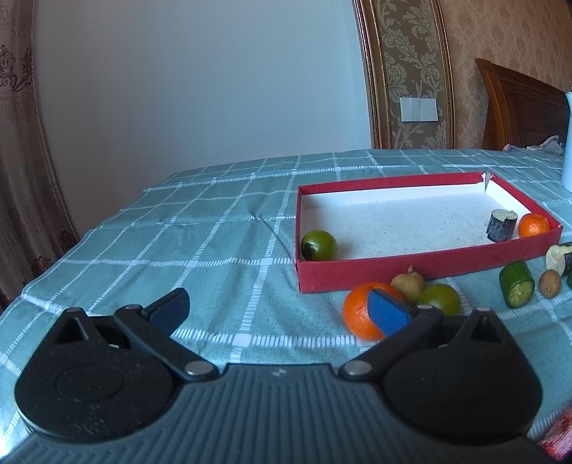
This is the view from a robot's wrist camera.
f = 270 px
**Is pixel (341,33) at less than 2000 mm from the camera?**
yes

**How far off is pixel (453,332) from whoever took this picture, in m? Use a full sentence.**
Pixel (453,332) is at a depth of 0.082 m.

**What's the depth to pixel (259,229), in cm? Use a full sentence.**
The camera is separated from pixel (259,229) by 35.0 cm.

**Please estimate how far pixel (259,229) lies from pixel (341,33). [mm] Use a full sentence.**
The real-world distance between pixel (259,229) and pixel (341,33) is approximately 797 mm.

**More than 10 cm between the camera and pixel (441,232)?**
yes

